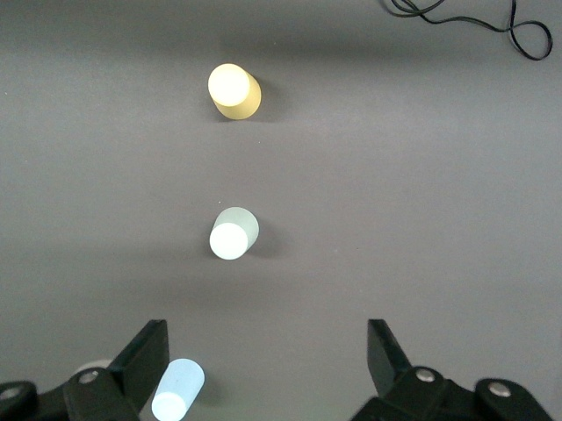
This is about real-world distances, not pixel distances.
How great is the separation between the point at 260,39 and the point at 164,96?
179mm

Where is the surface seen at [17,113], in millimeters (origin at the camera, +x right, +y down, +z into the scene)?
(-441, -163, 558)

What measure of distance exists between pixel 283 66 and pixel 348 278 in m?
0.372

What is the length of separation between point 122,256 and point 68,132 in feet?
0.742

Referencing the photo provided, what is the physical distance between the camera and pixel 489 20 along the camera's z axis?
1.716ft

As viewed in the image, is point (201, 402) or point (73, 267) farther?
point (201, 402)

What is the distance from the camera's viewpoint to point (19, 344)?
627mm

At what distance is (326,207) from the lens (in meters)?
0.575

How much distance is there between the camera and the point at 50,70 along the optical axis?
0.545 m

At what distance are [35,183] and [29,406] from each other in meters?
0.605

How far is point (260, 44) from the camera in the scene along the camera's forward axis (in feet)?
1.752

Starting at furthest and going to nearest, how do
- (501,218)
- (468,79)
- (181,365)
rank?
(181,365), (501,218), (468,79)

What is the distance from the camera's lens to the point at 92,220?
58.6cm

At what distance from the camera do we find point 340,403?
0.639 m

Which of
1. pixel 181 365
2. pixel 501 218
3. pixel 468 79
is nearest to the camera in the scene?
pixel 468 79

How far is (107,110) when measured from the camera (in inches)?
21.84

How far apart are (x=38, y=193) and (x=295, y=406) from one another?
60.3cm

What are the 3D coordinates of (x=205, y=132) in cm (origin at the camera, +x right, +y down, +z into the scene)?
(-12.9, -13.0, 55.8)

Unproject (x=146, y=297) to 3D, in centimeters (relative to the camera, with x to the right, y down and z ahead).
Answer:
(-24.6, 15.5, 60.8)

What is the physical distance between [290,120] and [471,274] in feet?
1.349

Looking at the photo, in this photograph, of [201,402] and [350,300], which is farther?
[201,402]

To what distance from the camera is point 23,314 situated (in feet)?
2.024
